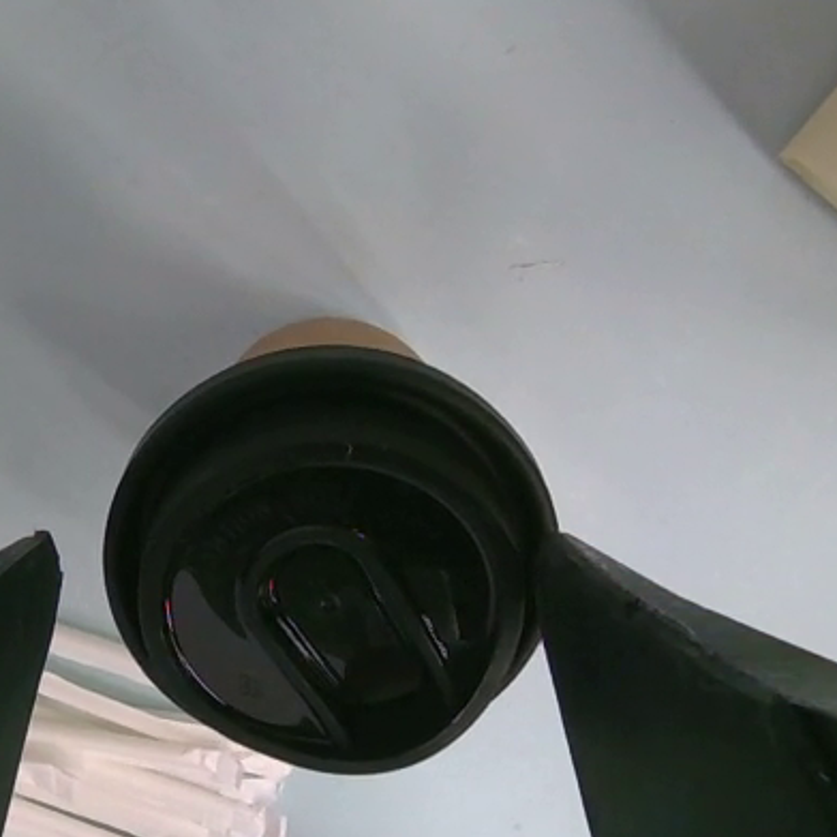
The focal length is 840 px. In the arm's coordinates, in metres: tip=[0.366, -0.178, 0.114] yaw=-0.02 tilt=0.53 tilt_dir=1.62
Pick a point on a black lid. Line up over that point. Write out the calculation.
Black lid: pixel (330, 516)
Spot straight below the gripper: (292, 556)
Gap right in the image ~ 0.007 m
Gap up in the image ~ 0.007 m
Image right, in the arm's axes = (cos(yaw), sin(yaw)) = (cos(-0.02), sin(-0.02)) = (1.000, -0.020)
Image up, in the arm's axes = (-sin(yaw), cos(yaw)) = (0.020, 1.000)
Move = gap right * image right + gap up * image up = 0.007 * (1.000, -0.020) + 0.007 * (0.020, 1.000) = (0.007, 0.007) m
Target = tip + move = (0.366, -0.178) + (0.007, 0.007) = (0.373, -0.171) m
Distance to move = sqrt(0.007**2 + 0.007**2) = 0.010 m
Lined up before the move (within 0.02 m)? 0.010 < 0.02, so yes
